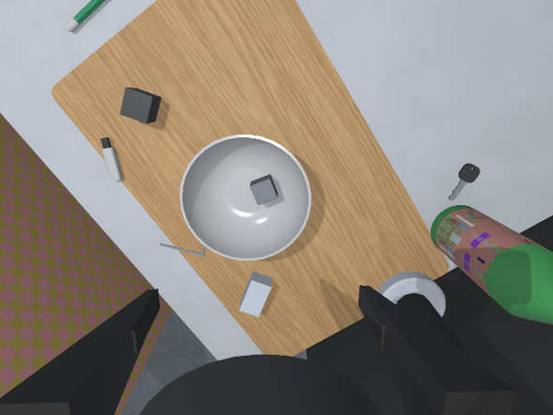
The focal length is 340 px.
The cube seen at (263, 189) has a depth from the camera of 39 centimeters.
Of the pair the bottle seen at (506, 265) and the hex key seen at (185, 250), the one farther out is the hex key.
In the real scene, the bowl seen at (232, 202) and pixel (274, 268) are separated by 11 centimeters, point to point.
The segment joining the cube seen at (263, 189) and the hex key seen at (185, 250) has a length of 14 centimeters.
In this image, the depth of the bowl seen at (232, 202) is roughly 42 centimeters.
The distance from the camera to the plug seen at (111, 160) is 40 centimeters.
